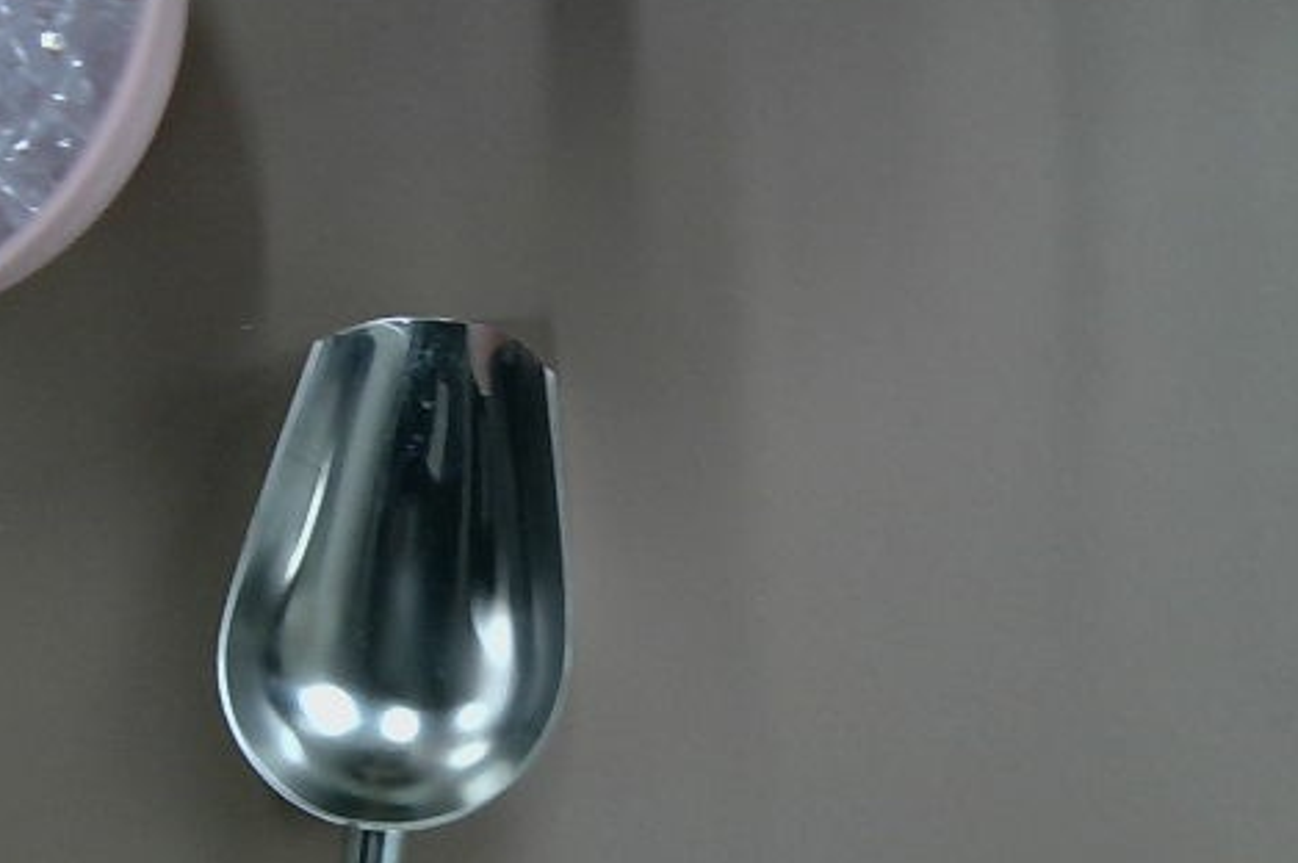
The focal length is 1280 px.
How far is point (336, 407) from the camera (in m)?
0.37
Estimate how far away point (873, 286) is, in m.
0.38
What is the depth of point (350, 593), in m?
0.37
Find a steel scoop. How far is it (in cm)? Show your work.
Location: (394, 643)
Edges: (223, 687), (516, 778)
Size in pixels = sqrt((516 - 223)^2 + (778 - 687)^2) = 307 px
Actual size ≈ 8.6 cm
Distance from the camera = focal length * actual size / size in pixels = 1280 * 8.6 / 307 = 35.9 cm
